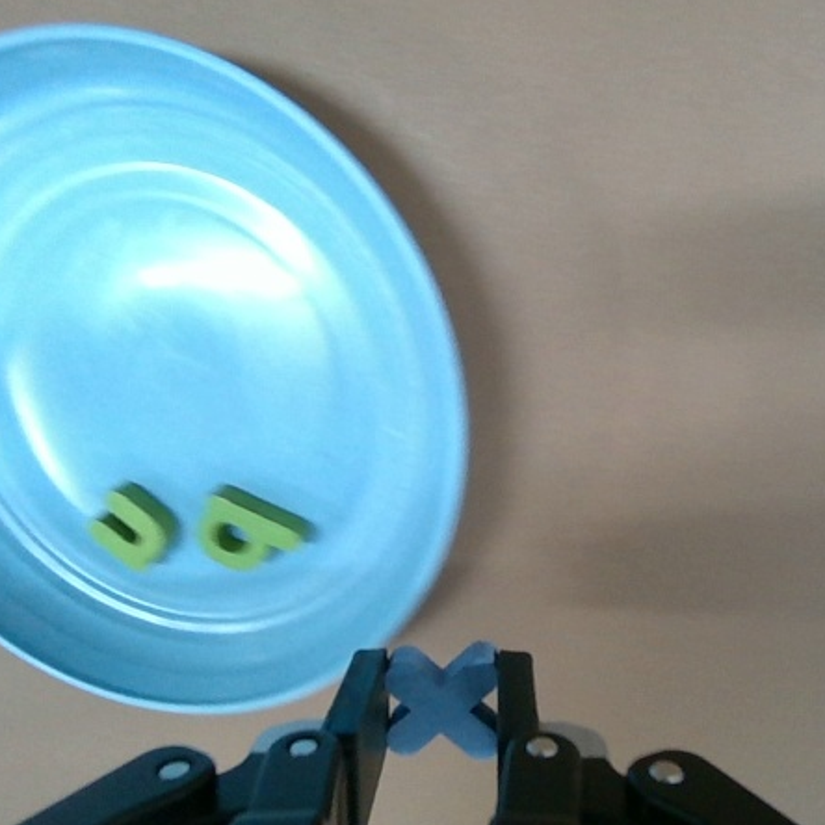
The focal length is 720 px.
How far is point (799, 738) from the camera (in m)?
0.229
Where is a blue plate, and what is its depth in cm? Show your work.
Position in the image: (155, 288)
Endpoints: (175, 41), (175, 708)
Span in the image = 708 - 41 = 667 px
Actual span ≈ 19.5 cm
Depth = focal length × actual span / span in the image = 720 × 19.5 / 667 = 21.0 cm
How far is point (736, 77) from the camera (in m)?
0.179
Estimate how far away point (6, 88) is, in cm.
19.2
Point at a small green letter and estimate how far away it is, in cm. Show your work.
Position in the image: (242, 530)
Endpoints: (205, 515), (284, 551)
Span in the image = √((284 - 205)² + (551 - 515)²) = 87 px
Actual span ≈ 2.8 cm
Depth = focal length × actual span / span in the image = 720 × 2.8 / 87 = 23.2 cm
